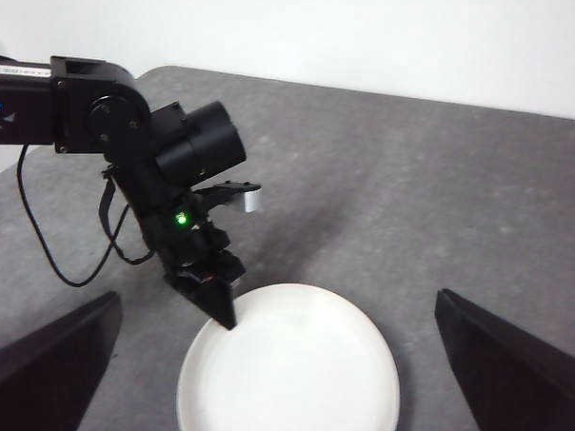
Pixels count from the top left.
State the lateral offset of the white plate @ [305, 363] with respect to the gripper tips. Use a full sentence. -> To be in line with the white plate, the fingertips should slide 2.8 centimetres right.
How far is the white plate beyond where the jaws currently end, along the gripper axis? Use a full sentence. -> Depth-wise, along the approach, the white plate lies in front of the fingers by 25.1 centimetres.
How big a vertical shift, in the gripper frame, aims the gripper at the white plate? Use a full sentence. -> To bring the jaws onto the white plate vertically in the wrist view, the gripper should travel 24.7 centimetres down.
